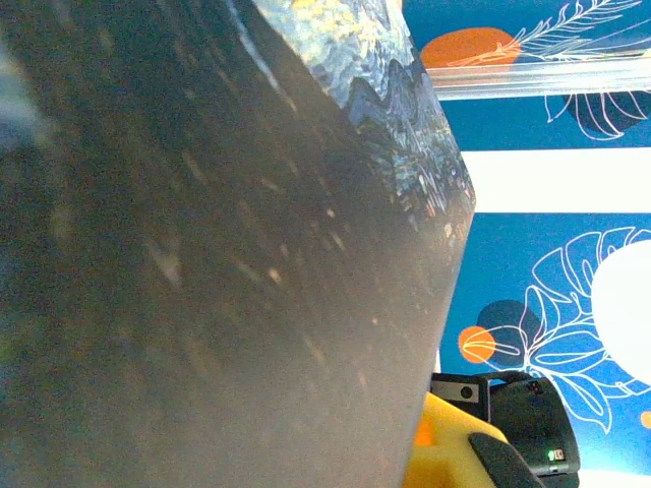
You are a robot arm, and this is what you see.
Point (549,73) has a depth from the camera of 68 cm.
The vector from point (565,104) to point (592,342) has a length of 41 cm.
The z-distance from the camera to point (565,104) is 69 cm.
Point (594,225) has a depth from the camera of 67 cm.
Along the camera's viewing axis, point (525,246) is 68 cm out.
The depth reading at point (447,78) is 70 cm.
